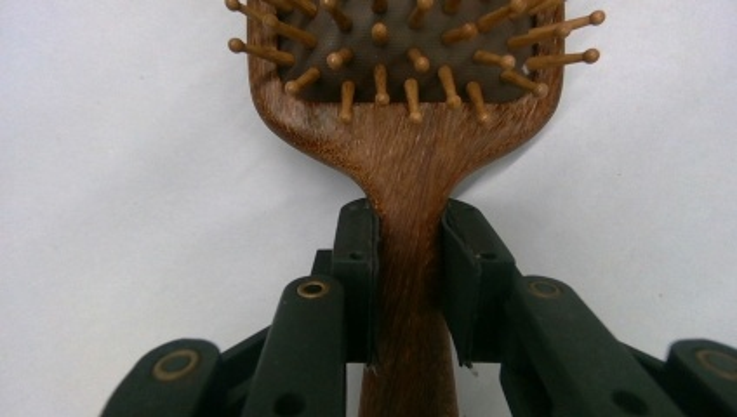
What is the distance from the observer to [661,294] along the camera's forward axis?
103mm

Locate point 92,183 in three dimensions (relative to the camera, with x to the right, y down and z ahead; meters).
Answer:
(-0.089, -0.008, 0.120)

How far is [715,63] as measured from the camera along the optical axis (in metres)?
0.10

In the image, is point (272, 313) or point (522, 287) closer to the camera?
point (522, 287)

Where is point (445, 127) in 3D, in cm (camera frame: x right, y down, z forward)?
(1.7, -1.8, 8.3)

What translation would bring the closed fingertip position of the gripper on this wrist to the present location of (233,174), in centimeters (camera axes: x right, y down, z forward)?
(-5.2, -1.7, 0.4)

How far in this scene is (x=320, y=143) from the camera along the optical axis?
0.09 metres

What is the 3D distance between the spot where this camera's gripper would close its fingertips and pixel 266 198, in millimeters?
42

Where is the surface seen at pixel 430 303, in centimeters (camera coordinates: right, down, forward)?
(1.4, 2.1, 8.3)

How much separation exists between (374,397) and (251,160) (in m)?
0.07

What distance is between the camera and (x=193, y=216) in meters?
0.12

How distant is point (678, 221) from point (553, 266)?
3.6cm

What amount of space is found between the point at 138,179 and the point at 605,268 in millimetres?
143

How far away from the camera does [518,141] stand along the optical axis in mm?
86

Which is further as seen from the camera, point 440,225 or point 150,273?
point 150,273

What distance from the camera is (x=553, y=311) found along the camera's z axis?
0.06 meters

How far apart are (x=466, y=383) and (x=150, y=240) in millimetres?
102

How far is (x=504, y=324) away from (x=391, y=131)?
4.5 centimetres

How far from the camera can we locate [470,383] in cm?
9.5

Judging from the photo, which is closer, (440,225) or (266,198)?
(440,225)

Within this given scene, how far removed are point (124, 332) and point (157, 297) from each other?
15 mm

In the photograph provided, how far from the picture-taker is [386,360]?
0.08 m

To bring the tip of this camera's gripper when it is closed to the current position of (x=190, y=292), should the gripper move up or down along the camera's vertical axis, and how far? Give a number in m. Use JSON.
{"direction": "down", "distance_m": 0.020}

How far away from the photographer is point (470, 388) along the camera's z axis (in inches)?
3.69

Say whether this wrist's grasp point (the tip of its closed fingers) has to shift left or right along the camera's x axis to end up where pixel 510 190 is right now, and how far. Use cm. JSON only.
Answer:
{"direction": "right", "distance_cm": 3.0}
